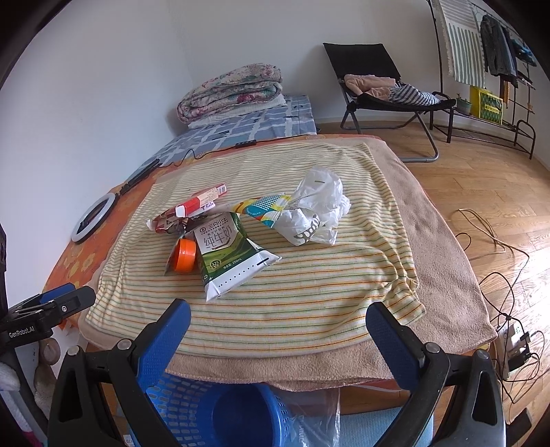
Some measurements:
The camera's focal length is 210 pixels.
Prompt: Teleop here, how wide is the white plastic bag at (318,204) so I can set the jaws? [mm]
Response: 73 mm

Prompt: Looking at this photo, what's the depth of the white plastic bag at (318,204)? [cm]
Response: 25.7 cm

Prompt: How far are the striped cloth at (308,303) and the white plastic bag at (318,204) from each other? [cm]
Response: 12.0 cm

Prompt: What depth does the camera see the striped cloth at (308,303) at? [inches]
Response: 8.7 in

